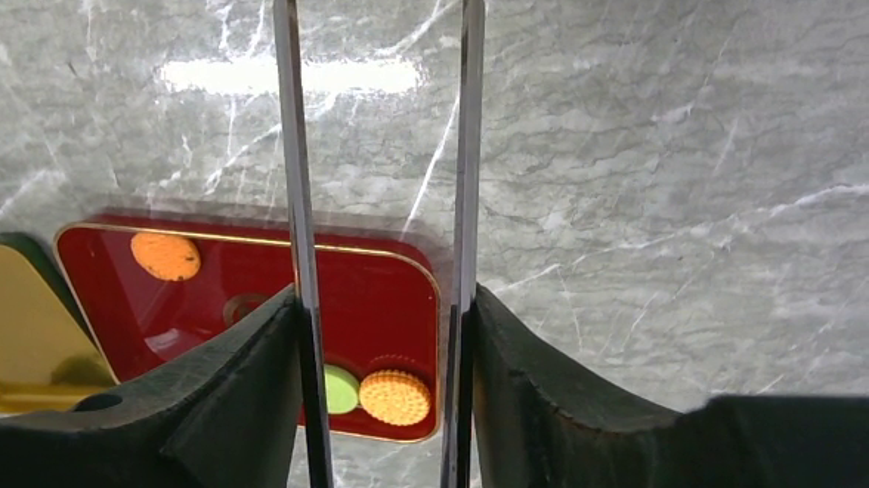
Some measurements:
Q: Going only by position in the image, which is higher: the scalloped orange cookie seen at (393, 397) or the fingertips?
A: The fingertips.
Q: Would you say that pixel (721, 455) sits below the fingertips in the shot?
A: Yes.
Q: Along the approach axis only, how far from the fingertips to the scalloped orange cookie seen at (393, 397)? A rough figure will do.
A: ~8 cm.
